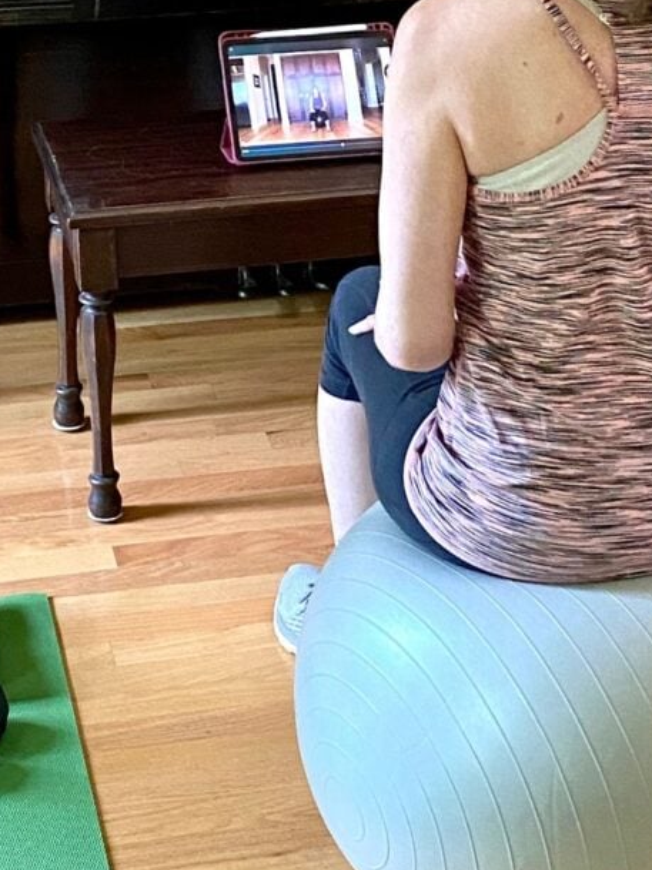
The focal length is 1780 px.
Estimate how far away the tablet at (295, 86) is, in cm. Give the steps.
Endpoints: (223, 95), (384, 95)
Real size ~ 22.7 cm
Apparent size = 384 - 223 = 161 px
Distance = focal length * real size / apparent size = 1780 * 22.7 / 161 = 251.0 cm
